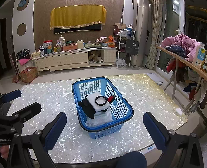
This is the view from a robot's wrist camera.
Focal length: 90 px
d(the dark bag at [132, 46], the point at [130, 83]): 4.9 feet
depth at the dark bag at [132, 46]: 6.1 feet
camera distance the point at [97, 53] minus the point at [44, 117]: 5.6 feet
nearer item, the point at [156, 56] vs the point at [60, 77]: The point at [60, 77]
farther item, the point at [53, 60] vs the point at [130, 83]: The point at [53, 60]
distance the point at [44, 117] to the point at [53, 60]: 5.3 feet
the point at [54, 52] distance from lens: 5.4 feet
